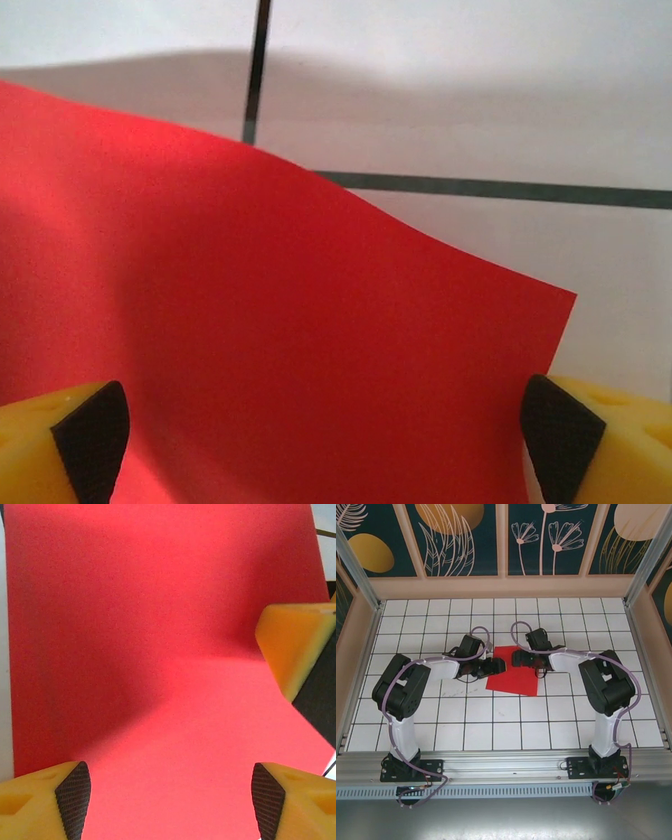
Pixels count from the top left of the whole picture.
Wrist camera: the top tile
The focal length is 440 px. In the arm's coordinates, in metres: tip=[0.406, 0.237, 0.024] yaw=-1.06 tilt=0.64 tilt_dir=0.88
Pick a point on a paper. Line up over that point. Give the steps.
Paper: pixel (259, 336)
Spot straight below the gripper: (336, 391)
Offset right in the picture ≈ -0.018 m
Offset up in the picture ≈ 0.012 m
Picture right, in the arm's axes = (cos(yaw), sin(yaw)) = (cos(-1.06), sin(-1.06)) = (0.489, -0.872)
Picture up, in the arm's axes = (-sin(yaw), cos(yaw)) = (0.872, 0.489)
Move = offset right × picture right + offset up × picture up = -0.018 × (0.489, -0.872) + 0.012 × (0.872, 0.489) = (0.002, 0.022) m
New position = tip + move = (0.406, 0.237) + (0.002, 0.022) = (0.408, 0.259) m
Distance to move = √(0.002² + 0.022²) = 0.022 m
Lined up before moving (within 0.02 m)? 0.022 ≥ 0.02, so no
